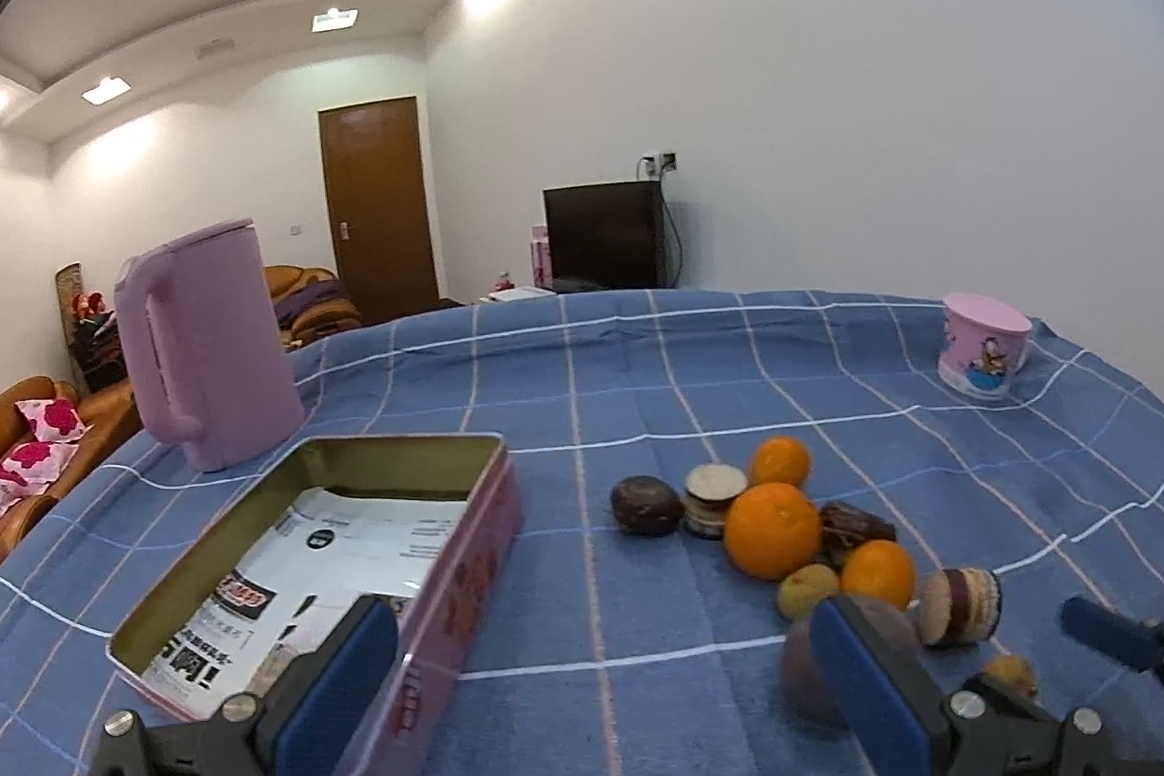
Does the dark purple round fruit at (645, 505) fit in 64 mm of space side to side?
Yep
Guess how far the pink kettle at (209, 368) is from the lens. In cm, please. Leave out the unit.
32.5
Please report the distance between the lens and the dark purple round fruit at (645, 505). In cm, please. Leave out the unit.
24.7
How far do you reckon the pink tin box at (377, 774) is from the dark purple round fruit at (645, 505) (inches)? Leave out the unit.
6.8
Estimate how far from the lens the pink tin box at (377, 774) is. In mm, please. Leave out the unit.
118
